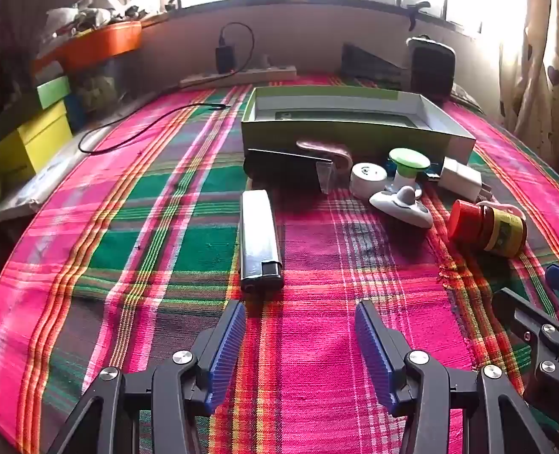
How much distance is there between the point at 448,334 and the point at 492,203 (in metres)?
0.122

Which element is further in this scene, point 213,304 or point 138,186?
point 138,186

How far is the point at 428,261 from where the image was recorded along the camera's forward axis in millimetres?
142

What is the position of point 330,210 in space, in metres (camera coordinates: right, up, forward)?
(0.035, 0.012, 0.180)

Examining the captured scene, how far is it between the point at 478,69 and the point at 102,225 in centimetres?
91.1

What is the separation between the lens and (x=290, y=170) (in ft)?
0.602

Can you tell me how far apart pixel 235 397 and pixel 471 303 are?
13.6cm

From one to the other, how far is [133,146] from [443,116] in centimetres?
40.2

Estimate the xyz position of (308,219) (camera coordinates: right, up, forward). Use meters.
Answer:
(0.019, 0.005, 0.174)

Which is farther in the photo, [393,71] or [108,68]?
[393,71]

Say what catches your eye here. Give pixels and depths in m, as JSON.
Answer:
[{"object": "long silver-and-black case", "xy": [259, 239], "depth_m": 0.149}]

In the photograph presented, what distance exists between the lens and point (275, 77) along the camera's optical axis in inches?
19.48

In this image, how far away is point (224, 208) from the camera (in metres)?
0.188

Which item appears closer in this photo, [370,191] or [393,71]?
[370,191]

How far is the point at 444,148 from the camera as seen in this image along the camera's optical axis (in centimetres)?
21.9

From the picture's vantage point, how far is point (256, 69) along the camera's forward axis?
0.509 m

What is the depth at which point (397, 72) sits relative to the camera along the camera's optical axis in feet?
1.650

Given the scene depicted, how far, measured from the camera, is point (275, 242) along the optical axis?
0.148m
